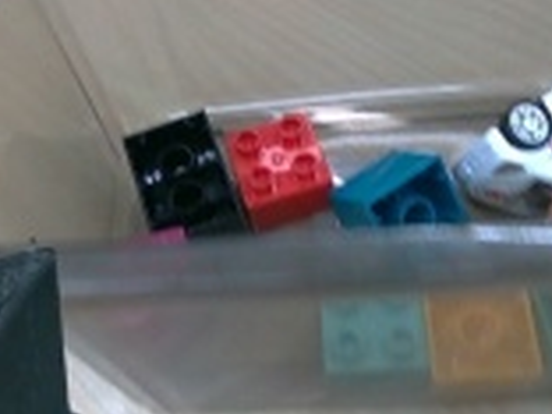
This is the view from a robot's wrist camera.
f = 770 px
Which of the black brick at (175,175) and the surface at (199,281) is the camera farther from?
The black brick at (175,175).

Give me the depth of the teal brick at (405,192). Give it in centimeters.
~25.6cm.

Please tell me the depth of the red brick at (291,164) as seen from the camera. Give it in centimeters.
~27.0cm.

Of the surface at (320,33) and the surface at (412,281), which has the smaller depth?
The surface at (412,281).

Determine whether the surface at (164,383) is located at a distance greater than 13cm from the camera.
Yes.

Determine whether the surface at (175,19) is located at a distance greater than 10cm from the camera.
Yes.

